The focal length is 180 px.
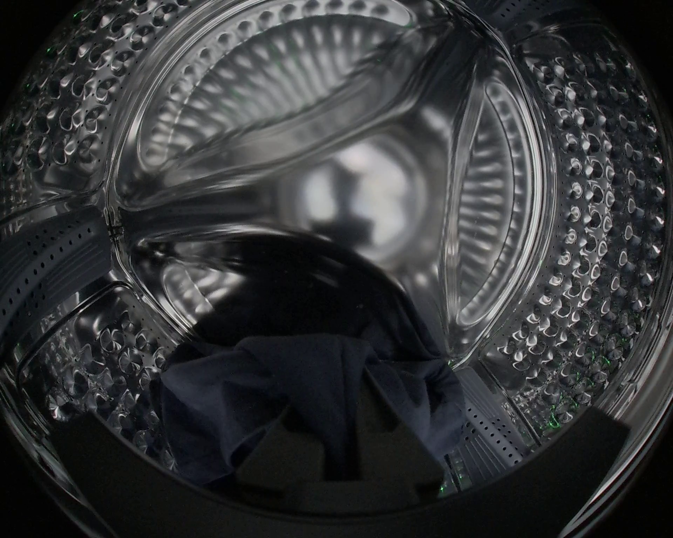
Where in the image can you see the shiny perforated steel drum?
(595, 209)

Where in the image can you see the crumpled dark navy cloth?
(308, 393)

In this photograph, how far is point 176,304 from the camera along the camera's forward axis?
0.15 meters
